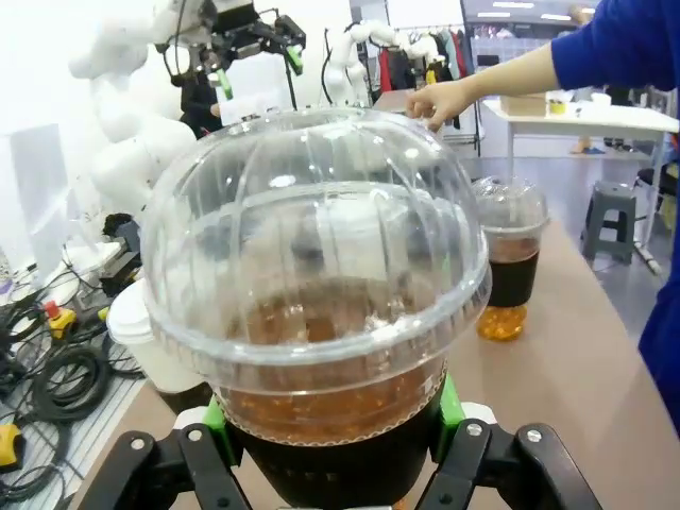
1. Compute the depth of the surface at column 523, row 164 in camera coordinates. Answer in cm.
361.8
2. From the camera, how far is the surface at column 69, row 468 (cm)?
45.7
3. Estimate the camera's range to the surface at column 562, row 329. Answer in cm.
39.7
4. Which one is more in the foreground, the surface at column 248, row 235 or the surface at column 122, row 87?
surface at column 248, row 235
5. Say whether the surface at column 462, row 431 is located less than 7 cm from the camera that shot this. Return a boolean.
False
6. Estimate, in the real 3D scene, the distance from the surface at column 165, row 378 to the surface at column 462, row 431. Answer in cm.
25.6
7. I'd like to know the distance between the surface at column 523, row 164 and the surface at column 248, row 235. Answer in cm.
416.0
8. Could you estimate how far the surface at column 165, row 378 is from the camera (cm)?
27.8
